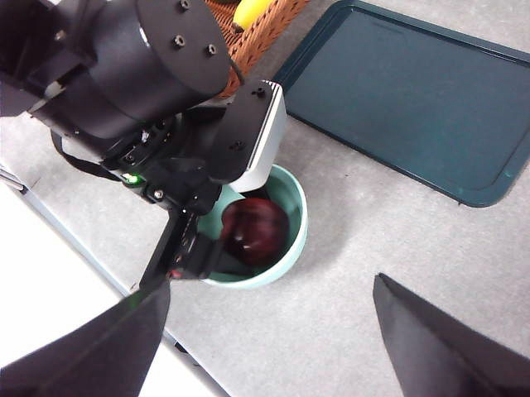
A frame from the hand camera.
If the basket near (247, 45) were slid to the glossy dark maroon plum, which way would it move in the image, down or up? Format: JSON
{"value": "down"}
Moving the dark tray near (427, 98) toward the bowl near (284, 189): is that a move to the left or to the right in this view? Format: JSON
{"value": "left"}
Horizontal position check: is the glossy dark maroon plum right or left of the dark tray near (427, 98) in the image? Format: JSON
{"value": "left"}
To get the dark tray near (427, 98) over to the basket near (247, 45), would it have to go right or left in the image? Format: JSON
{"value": "left"}
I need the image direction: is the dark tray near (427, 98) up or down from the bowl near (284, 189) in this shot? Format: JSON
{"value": "up"}
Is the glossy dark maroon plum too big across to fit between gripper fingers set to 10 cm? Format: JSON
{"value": false}
